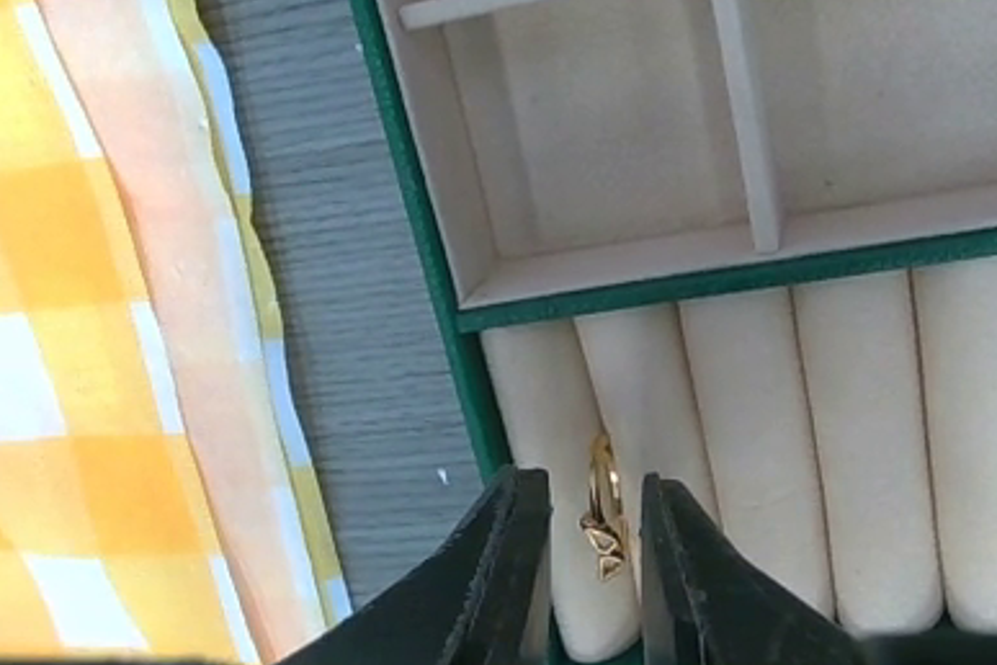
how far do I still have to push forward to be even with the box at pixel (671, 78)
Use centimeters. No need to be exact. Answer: approx. 5 cm
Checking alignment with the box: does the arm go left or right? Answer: right
